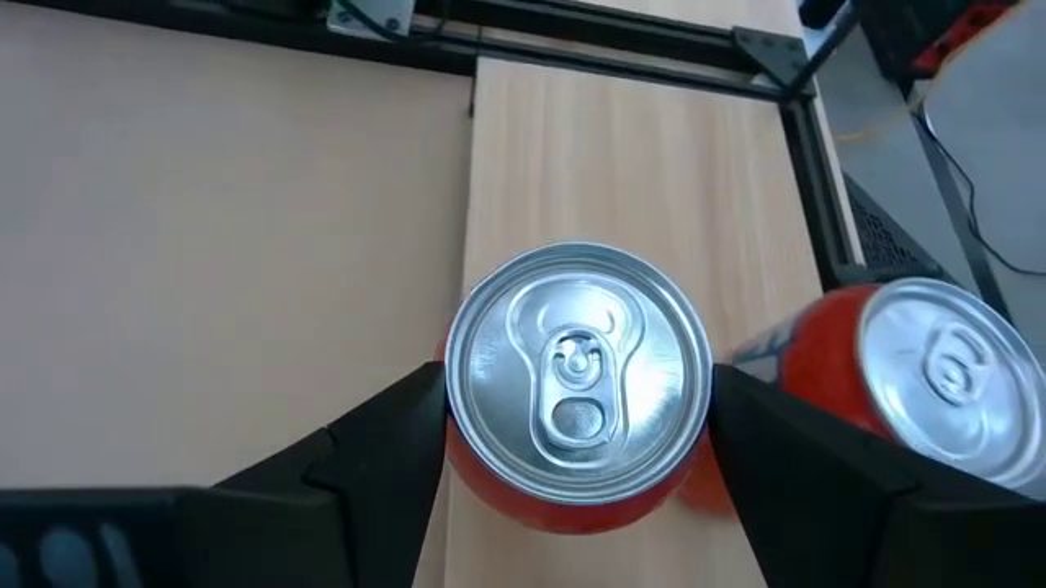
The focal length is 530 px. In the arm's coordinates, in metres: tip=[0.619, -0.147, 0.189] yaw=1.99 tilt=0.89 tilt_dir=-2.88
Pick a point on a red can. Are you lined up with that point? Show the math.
Red can: at (576, 392)
Going straight down, the gripper lands at: (582, 387)
Gap right in the image ≈ -0.003 m
Gap up in the image ≈ -0.003 m
Image right, in the arm's axes = (cos(yaw), sin(yaw)) = (cos(1.99), sin(1.99)) = (-0.407, 0.913)
Image up, in the arm's axes = (-sin(yaw), cos(yaw)) = (-0.913, -0.407)
Move = gap right × image right + gap up × image up = -0.003 × (-0.407, 0.913) + (-0.003) × (-0.913, -0.407) = (0.004, -0.002) m
Target = tip + move = (0.619, -0.147) + (0.004, -0.002) = (0.623, -0.149) m
Length of the move = √(0.004² + (-0.002)²) = 0.004 m
Lined up (within 0.02 m)? 0.004 < 0.02, so yes
